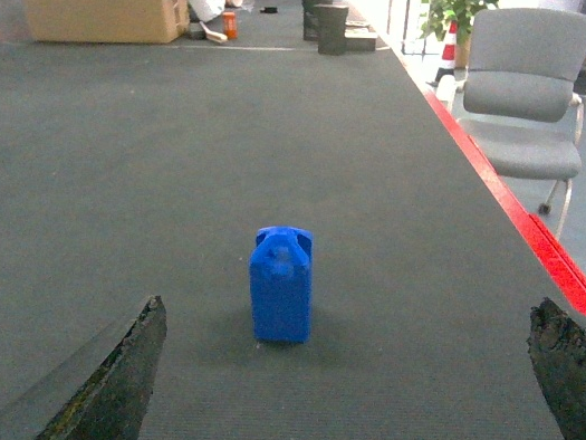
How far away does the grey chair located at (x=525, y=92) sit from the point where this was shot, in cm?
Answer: 169.3
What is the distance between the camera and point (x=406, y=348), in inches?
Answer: 14.2
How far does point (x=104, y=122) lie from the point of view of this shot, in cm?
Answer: 82.2
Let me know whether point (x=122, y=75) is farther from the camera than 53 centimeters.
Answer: Yes
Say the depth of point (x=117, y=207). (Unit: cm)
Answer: 55.6
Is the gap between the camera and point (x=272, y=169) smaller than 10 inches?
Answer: No
